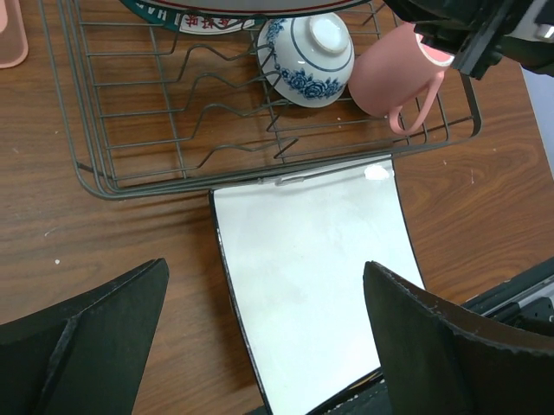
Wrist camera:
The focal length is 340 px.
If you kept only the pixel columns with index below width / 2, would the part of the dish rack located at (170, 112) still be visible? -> Yes
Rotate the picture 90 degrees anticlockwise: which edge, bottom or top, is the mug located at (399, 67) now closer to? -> Top
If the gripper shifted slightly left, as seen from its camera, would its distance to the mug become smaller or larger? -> Larger
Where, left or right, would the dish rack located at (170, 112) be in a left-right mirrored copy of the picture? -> Right
